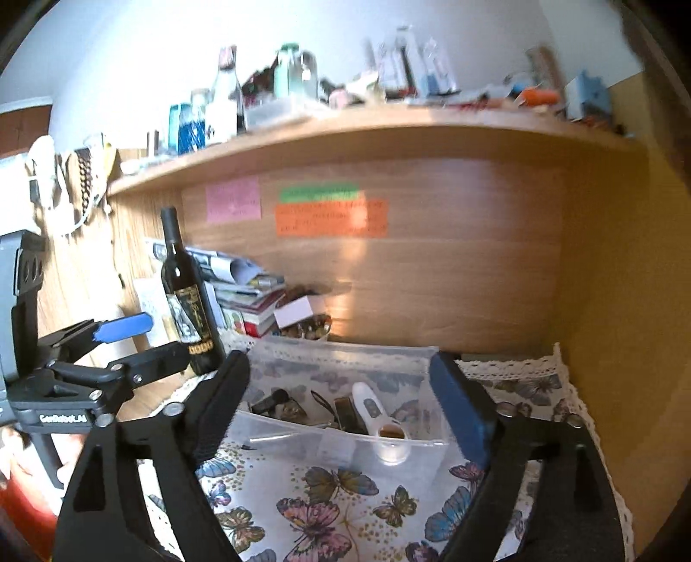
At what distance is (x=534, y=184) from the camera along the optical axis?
31.2 cm

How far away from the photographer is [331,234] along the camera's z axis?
0.453 metres

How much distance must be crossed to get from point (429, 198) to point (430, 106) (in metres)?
0.226

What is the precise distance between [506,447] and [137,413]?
1.551ft

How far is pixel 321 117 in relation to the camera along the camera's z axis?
19.2 cm

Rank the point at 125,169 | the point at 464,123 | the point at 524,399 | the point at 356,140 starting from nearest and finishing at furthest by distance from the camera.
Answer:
the point at 464,123 < the point at 356,140 < the point at 524,399 < the point at 125,169

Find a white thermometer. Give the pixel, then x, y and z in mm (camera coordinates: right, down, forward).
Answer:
[369, 407], at (37, 150, 308)

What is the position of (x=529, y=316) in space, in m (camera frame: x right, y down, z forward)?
(0.336, 0.052, 0.381)

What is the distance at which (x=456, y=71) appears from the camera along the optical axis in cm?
28.3

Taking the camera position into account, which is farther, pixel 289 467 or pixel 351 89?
pixel 289 467

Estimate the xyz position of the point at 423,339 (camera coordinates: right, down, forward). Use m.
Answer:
(0.153, 0.096, 0.463)

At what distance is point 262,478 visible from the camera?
0.743 feet

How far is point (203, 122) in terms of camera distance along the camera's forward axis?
27.1 cm

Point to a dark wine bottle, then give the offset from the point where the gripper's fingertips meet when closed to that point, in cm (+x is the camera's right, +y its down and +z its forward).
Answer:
[185,298], offset (-23.8, -1.8, 23.4)

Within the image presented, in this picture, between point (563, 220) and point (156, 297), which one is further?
point (156, 297)

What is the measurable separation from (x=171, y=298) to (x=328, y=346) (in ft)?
0.836

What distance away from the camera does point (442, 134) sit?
0.202m

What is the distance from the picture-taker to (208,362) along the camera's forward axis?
0.408m

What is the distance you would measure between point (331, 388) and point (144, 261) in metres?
0.443
